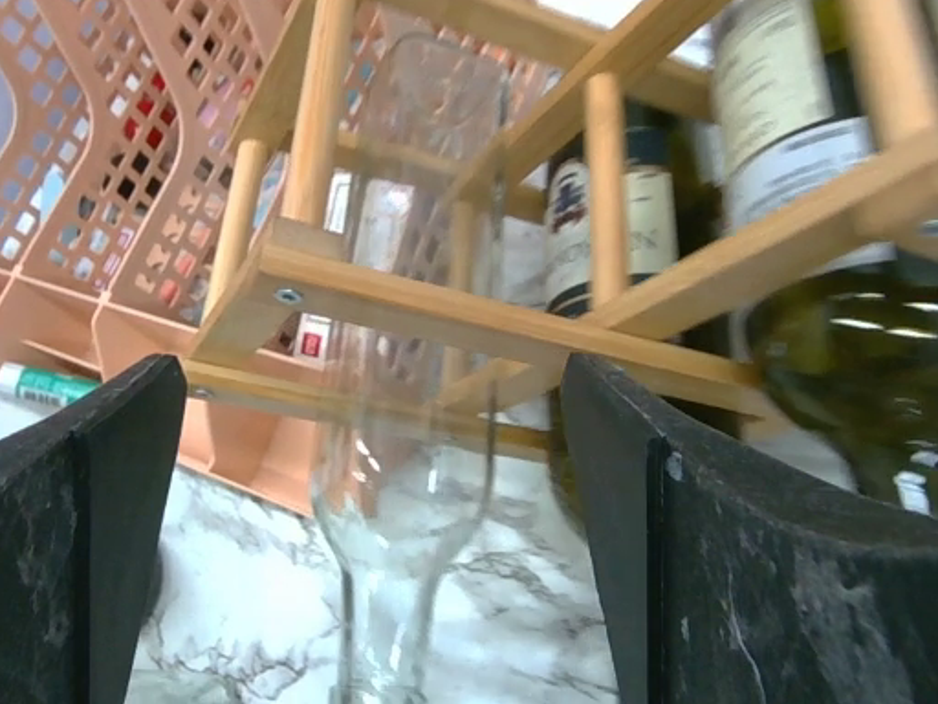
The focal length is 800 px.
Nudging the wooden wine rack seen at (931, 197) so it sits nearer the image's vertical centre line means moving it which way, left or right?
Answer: left
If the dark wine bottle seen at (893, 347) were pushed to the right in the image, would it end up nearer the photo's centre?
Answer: no
